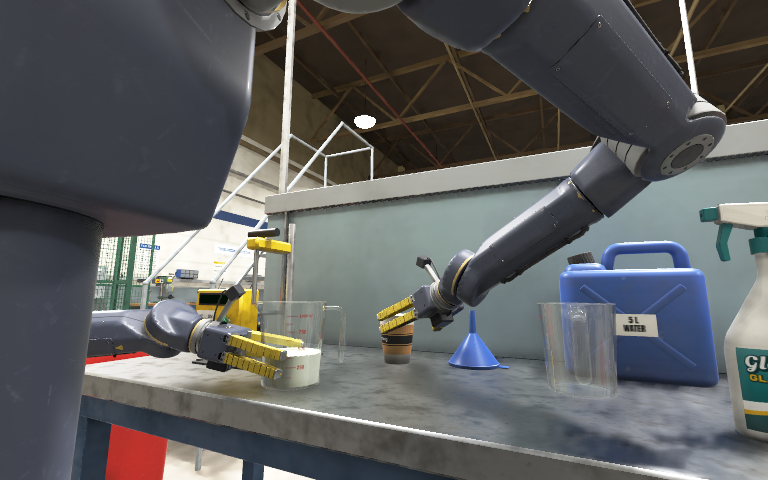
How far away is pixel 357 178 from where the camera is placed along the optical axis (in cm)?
1589.1

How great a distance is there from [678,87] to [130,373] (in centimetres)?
98.3

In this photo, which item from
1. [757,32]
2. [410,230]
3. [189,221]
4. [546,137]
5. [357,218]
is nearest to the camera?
[189,221]

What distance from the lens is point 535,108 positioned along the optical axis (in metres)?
13.91

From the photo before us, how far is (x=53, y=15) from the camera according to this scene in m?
0.14

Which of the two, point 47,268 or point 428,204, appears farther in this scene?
point 428,204

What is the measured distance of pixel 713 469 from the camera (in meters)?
0.33

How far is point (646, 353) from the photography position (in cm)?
65.2

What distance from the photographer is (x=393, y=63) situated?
37.343ft

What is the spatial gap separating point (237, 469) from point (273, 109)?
10956mm

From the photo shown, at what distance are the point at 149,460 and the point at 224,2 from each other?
147.8 cm

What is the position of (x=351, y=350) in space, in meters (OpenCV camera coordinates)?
(-0.095, 0.322, 1.034)

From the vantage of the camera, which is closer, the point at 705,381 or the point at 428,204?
the point at 705,381

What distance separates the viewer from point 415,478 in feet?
1.44

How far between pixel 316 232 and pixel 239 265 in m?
9.17

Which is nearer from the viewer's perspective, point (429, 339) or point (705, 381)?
point (705, 381)

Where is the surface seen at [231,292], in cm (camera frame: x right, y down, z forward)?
(-27.7, 9.5, 64.4)

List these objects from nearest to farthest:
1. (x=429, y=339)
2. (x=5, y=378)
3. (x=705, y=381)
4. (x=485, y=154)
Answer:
(x=5, y=378)
(x=705, y=381)
(x=429, y=339)
(x=485, y=154)

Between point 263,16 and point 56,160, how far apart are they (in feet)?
0.59

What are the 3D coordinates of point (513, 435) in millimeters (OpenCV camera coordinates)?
(147, 222, 404)

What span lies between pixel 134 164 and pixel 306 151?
13.08 meters

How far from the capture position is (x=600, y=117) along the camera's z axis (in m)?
0.36

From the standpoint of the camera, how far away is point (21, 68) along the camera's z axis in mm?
142
